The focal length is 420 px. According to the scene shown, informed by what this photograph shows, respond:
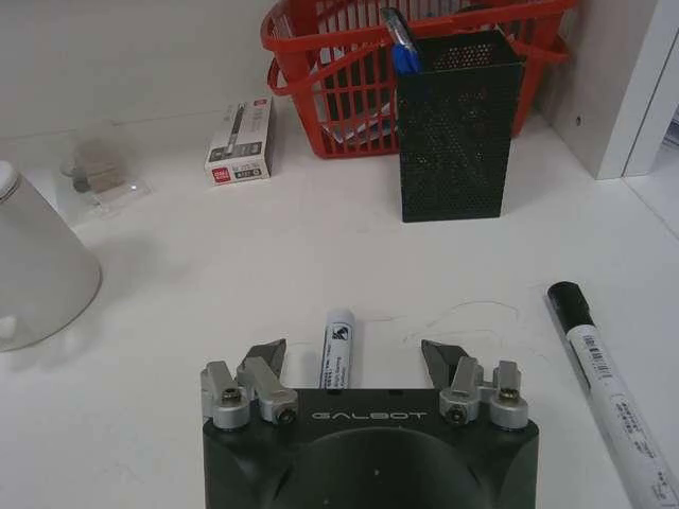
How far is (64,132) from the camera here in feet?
1.790

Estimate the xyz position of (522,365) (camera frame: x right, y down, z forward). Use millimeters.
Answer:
(98, 56, 217)

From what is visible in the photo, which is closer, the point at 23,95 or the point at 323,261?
the point at 323,261

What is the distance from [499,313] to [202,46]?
43.8 centimetres

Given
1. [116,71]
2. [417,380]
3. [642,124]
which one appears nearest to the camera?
[417,380]

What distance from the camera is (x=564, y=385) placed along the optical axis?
20.6 cm

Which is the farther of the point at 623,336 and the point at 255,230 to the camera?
the point at 255,230

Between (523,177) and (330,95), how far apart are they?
0.564ft

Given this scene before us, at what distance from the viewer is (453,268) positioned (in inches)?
10.76

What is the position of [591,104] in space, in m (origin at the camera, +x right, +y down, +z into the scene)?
(0.198, -0.119, 0.317)

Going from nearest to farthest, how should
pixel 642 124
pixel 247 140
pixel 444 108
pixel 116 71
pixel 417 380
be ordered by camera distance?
pixel 417 380 → pixel 444 108 → pixel 642 124 → pixel 247 140 → pixel 116 71

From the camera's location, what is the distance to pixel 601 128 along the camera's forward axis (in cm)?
30.7

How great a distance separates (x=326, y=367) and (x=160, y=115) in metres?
0.452

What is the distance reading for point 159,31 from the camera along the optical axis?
464 mm

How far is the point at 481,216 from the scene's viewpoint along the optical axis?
30.4cm

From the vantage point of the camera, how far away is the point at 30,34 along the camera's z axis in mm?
468

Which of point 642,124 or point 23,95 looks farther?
point 23,95

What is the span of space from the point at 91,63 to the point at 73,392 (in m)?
0.420

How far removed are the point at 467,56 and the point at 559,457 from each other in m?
0.254

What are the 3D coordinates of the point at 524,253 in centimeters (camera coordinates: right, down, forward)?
(12.6, -0.3, 27.4)

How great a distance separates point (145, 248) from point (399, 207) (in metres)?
0.206

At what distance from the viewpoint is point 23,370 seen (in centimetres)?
25.8

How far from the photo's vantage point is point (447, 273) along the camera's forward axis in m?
0.272
